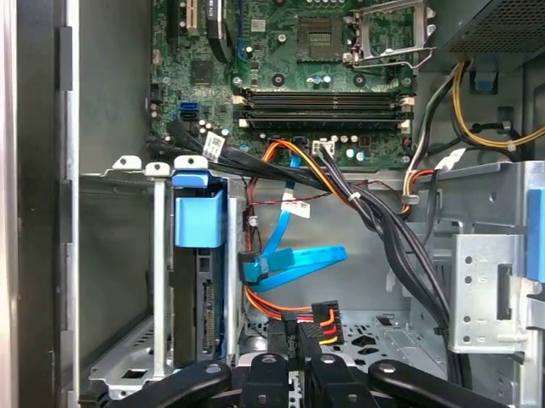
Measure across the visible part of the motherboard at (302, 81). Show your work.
True span ≈ 24.3 cm
Edges: (152, 76), (413, 86)
Apparent span = √((413 - 152)² + (86 - 76)²) = 261 px
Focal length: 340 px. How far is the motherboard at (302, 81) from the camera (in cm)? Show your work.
Depth = focal length · true span / apparent span = 340 · 24.3 / 261 = 31.7 cm
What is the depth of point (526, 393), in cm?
17.3
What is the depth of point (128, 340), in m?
0.233
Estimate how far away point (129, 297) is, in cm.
27.8
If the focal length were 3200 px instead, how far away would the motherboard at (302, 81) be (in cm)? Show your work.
Depth = focal length · true span / apparent span = 3200 · 24.3 / 261 = 297.9 cm
